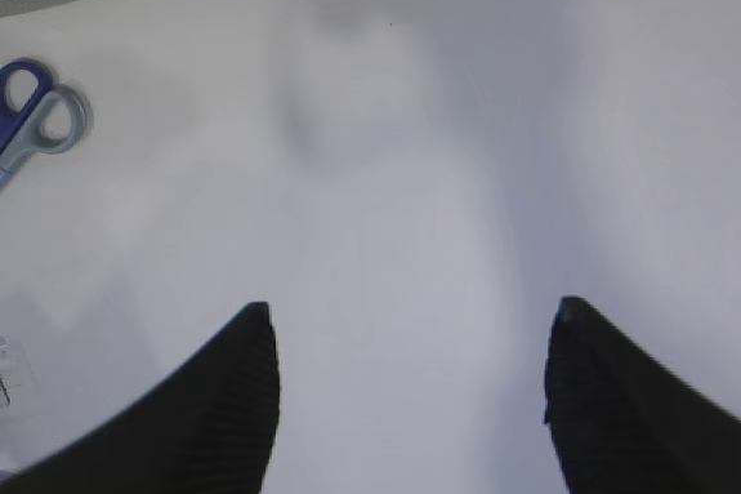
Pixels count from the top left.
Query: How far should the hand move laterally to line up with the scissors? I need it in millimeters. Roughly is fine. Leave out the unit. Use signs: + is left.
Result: 195
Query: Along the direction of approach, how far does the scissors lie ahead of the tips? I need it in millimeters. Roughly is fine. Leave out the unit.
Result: 215
